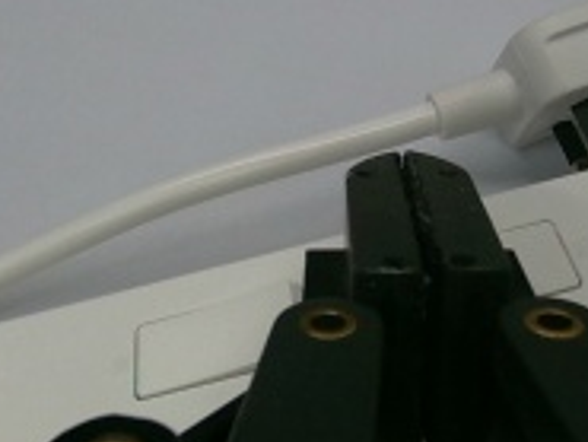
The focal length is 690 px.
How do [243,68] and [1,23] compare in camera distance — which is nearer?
[243,68]

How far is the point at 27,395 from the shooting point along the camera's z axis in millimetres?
120

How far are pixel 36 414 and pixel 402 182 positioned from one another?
7.1 centimetres

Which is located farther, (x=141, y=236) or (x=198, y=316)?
(x=141, y=236)

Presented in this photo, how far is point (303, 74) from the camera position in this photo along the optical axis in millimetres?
192

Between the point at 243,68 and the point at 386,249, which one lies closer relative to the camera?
the point at 386,249

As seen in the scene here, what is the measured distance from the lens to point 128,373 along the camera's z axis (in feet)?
0.38

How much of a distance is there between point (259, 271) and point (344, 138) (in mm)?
36

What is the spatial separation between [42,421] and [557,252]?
8.7 centimetres

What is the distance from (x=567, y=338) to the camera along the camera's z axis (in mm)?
66

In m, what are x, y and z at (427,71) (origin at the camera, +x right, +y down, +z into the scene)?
(0.036, -0.040, 0.181)

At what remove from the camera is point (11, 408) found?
0.391 feet

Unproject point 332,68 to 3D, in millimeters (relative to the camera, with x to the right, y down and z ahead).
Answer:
(11, -43, 191)

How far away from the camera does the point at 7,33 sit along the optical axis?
0.24 metres

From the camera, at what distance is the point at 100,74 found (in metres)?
0.21

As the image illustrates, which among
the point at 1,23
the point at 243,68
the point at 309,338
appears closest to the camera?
the point at 309,338

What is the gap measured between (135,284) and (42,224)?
0.117 feet

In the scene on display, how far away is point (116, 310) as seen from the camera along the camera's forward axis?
0.12m

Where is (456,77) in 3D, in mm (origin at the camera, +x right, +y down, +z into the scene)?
(43, -38, 178)

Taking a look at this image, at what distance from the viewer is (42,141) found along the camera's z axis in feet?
0.66

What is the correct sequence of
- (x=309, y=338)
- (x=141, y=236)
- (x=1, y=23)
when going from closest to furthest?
(x=309, y=338) < (x=141, y=236) < (x=1, y=23)

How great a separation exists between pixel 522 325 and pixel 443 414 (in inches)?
0.61

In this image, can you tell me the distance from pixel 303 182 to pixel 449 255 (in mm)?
96
